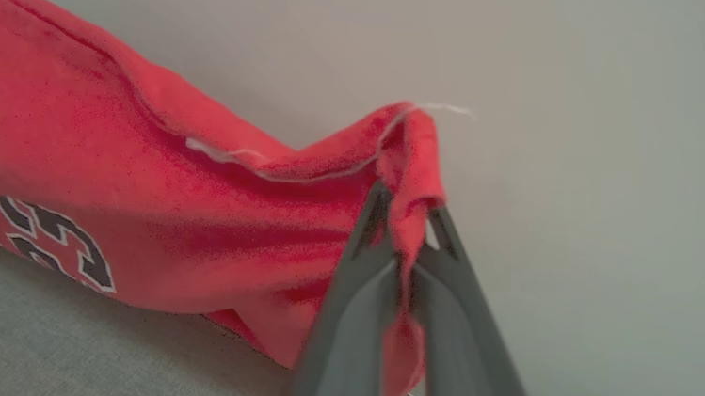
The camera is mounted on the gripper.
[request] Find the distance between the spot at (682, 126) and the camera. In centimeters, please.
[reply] That's 21.2 cm.
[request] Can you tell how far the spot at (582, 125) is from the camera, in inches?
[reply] 9.3 in or so.
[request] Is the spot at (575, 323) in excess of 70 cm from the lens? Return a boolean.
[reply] false
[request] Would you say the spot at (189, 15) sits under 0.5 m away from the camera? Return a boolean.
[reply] true
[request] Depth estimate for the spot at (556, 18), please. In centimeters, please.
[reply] The spot at (556, 18) sits about 21.0 cm away.
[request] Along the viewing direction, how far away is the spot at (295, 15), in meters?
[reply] Depth: 0.288 m.
